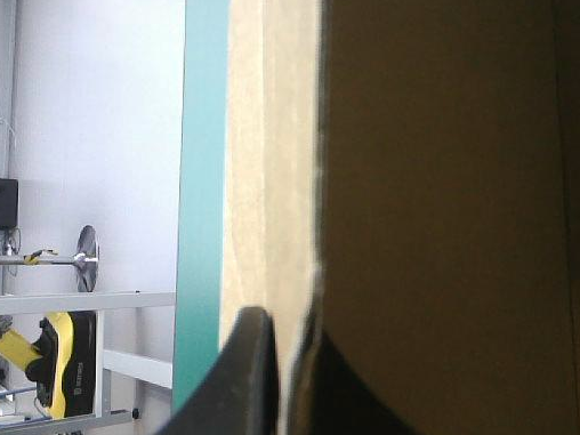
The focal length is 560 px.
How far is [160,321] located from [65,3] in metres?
2.207

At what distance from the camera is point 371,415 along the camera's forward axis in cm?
7.7

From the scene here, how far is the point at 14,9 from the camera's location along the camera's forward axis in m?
4.074

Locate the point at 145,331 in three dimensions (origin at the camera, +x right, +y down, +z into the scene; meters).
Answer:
(-0.561, 0.444, 2.202)

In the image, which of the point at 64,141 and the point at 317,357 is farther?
the point at 64,141

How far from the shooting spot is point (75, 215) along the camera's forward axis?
2984 millimetres

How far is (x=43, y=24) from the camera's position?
11.774 ft

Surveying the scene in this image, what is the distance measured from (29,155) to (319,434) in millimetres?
4028

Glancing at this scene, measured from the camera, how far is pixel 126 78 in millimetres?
2589

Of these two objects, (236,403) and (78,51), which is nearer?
(236,403)

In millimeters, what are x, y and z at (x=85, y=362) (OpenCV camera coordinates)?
(-810, 573, 2247)

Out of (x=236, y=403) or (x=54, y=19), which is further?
(x=54, y=19)

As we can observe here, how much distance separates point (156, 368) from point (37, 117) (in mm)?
2309

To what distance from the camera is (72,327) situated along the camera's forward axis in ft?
7.216

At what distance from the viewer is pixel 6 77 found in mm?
4032

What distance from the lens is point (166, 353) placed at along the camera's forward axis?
2071 mm

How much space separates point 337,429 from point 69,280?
3114 millimetres
